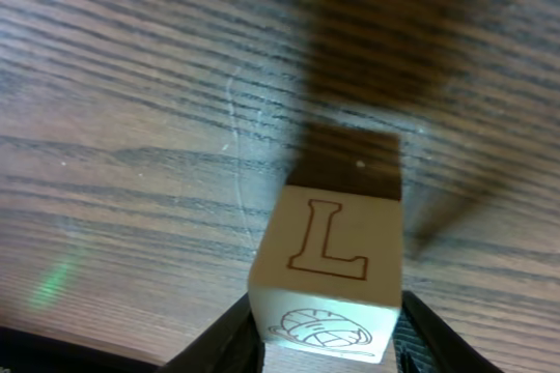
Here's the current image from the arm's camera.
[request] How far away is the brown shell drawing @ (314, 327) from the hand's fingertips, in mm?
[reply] 19
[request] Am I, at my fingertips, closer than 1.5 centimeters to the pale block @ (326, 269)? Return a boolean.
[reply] false
